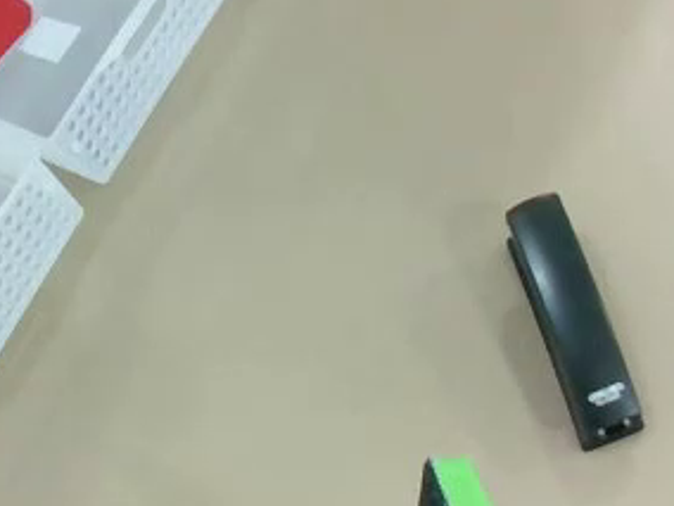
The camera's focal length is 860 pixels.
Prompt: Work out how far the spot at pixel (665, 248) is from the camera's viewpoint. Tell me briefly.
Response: About 43.2 centimeters from the camera.

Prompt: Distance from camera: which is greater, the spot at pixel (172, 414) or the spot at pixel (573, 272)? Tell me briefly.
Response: The spot at pixel (172, 414) is deeper.

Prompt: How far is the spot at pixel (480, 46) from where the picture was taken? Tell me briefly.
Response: About 51.6 centimeters.

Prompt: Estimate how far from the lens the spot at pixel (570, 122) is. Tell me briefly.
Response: Roughly 47.6 centimeters from the viewpoint.

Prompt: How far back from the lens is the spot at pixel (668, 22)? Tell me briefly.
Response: The depth is 48.3 centimeters.

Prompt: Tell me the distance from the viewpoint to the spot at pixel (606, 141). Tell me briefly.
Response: Its depth is about 46.6 centimeters.

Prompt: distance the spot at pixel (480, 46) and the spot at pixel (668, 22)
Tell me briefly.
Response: 11.8 centimeters or so.

